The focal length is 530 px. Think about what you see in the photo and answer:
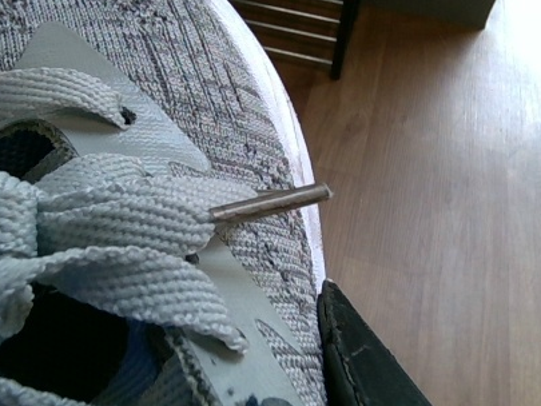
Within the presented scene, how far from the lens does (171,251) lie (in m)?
0.070

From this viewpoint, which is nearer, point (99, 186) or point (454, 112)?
point (99, 186)

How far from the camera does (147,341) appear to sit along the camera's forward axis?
0.069 meters

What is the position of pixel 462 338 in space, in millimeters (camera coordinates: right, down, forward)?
(231, 163, 647)

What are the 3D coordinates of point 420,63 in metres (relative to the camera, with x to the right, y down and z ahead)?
(0.266, -0.249, 0.936)

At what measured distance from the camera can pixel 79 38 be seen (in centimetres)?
10.1

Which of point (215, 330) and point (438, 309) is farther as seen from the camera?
point (438, 309)

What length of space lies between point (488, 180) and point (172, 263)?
79.8cm

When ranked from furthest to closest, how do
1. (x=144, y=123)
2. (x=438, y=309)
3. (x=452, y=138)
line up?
1. (x=452, y=138)
2. (x=438, y=309)
3. (x=144, y=123)

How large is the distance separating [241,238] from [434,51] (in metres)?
0.970

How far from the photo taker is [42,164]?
0.263 ft

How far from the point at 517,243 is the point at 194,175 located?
73.3 cm

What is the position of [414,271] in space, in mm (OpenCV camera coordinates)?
(186, 89, 693)

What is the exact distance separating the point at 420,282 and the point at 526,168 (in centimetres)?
28.2

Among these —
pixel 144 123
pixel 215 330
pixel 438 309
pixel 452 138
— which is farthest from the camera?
pixel 452 138

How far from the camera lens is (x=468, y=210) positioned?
0.755 meters

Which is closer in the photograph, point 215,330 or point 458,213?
point 215,330

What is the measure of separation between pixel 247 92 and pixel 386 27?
0.964m

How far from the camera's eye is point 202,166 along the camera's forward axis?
0.301ft

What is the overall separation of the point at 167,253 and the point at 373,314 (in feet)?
2.026

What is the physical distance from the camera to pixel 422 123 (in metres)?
0.847

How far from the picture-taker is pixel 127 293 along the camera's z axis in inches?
2.55

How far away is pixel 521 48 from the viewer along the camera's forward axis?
3.219 feet
